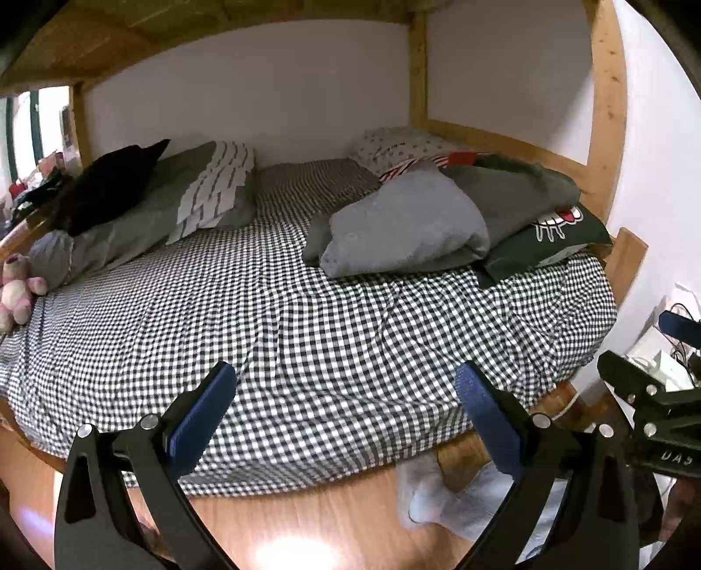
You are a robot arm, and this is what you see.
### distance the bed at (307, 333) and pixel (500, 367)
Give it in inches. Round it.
That's roughly 12 inches.

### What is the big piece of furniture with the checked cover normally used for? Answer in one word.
Sleeping

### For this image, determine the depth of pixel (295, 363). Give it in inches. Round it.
I'd estimate 13 inches.

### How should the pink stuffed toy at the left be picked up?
Grip it gently around the body so the soft fabric isn't pulled or torn.

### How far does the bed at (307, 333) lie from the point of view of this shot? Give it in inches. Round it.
Somewhere near 14 inches.

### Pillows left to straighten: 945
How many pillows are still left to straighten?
945 pillows

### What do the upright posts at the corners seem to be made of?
They seem to be made of light-coloured wood.

